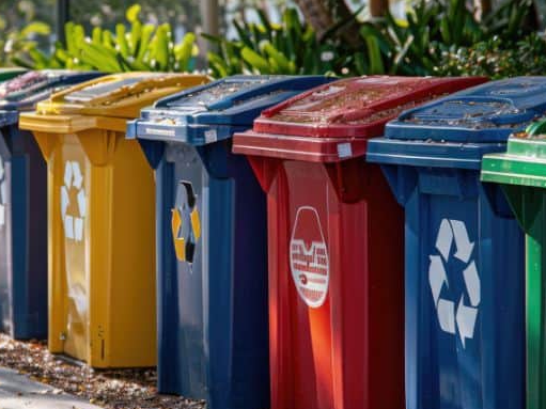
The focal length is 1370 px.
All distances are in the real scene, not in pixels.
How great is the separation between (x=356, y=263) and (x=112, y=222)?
2220 mm

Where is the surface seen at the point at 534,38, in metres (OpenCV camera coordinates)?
(2.12, -1.34, 11.11)

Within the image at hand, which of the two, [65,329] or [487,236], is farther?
[65,329]

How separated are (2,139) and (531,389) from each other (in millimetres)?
4602

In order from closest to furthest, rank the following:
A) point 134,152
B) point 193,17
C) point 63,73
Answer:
1. point 134,152
2. point 63,73
3. point 193,17

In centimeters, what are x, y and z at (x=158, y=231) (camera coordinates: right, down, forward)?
(-55, 13, 665)

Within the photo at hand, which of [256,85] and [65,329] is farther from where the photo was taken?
[65,329]

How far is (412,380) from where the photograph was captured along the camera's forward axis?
197 inches

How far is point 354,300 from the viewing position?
5289mm

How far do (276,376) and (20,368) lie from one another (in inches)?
83.5

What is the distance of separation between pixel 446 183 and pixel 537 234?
48 centimetres

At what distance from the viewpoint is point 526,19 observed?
13943 mm

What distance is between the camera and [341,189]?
5258mm

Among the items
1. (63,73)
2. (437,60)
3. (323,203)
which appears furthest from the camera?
(437,60)

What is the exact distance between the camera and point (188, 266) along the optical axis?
21.1 feet

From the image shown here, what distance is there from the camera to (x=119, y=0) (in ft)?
159

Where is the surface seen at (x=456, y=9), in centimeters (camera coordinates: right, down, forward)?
(157, -167, 1169)

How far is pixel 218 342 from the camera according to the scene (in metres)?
6.16

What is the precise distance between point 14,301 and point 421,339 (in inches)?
154

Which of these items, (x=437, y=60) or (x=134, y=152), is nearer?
(x=134, y=152)

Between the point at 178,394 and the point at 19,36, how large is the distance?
41.4 feet

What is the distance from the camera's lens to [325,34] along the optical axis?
1176 cm

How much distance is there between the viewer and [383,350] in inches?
210
